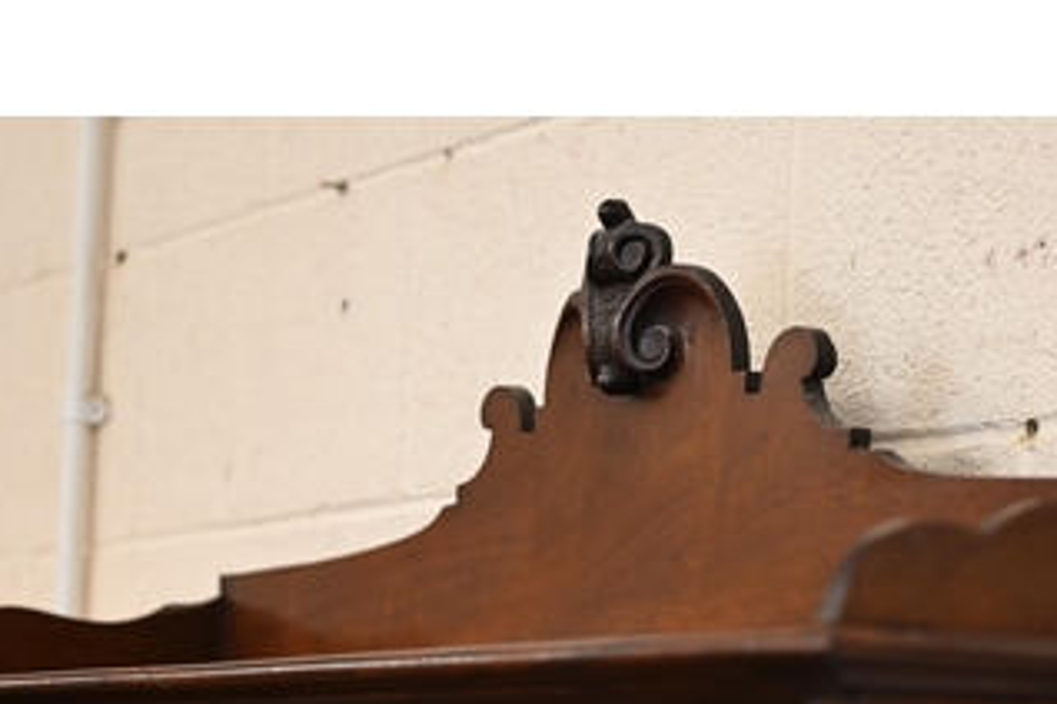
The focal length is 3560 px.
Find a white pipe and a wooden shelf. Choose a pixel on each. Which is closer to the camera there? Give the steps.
White pipe: pixel (84, 373), depth ≈ 369.1 cm
Wooden shelf: pixel (663, 682), depth ≈ 231.7 cm
Depths: 231.7 < 369.1
Closer to the camera: wooden shelf
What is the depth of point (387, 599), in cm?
299.5
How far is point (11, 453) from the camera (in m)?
3.87
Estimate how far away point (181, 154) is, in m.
3.58
